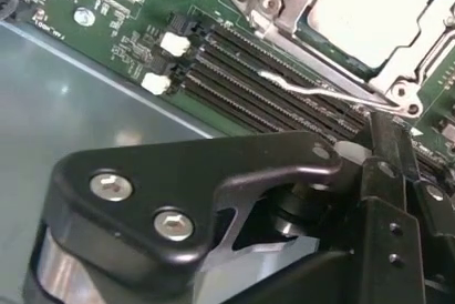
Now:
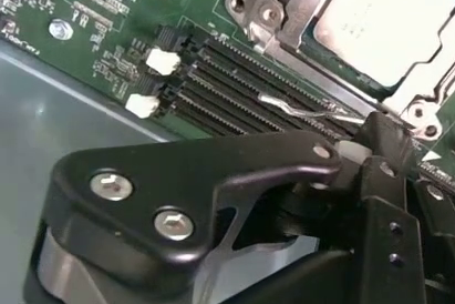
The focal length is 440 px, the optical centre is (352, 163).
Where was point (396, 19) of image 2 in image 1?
[380, 7]
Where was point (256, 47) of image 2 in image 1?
[256, 33]
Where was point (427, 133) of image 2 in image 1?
[410, 111]
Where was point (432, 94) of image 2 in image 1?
[413, 76]
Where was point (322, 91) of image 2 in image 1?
[316, 73]
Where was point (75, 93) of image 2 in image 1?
[96, 74]
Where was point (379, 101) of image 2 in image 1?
[365, 81]
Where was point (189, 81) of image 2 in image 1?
[197, 63]
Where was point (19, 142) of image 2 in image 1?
[44, 118]
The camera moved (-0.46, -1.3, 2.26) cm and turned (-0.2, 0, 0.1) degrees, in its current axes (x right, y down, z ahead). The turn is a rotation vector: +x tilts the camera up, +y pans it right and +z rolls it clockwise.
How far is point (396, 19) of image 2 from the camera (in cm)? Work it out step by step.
Match in image 1: (380, 7)
Lens distortion: small
Corrected for the turn = (380, 7) rotated by (0.2, 0, -0.1) degrees = (380, 5)
Disparity in x = 380 − 396 = -16 px
Pixels from centre = 380 − 352 = 28 px
Depth = (focal length × move right − pixels from centre × move ahead) / disparity = (440 × (-0.46) − 28 × 2.26) / (-16) = (-202.4 − 63.28) / (-16) = -265.68 / (-16) = 16.6 cm
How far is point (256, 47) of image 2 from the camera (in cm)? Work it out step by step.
Match in image 1: (256, 33)
Lens distortion: small
Corrected for the turn = (256, 33) rotated by (0.2, 0, -0.1) degrees = (256, 31)
Disparity in y = 31 − 47 = -16 px
Pixels from centre = 31 − 163 = -132 px
Depth = (focal length × move down − pixels from centre × move ahead) / disparity = (440 × (-1.3) − (-132) × 2.26) / (-16) = (-572 − (-298.32)) / (-16) = -273.68 / (-16) = 17.1 cm
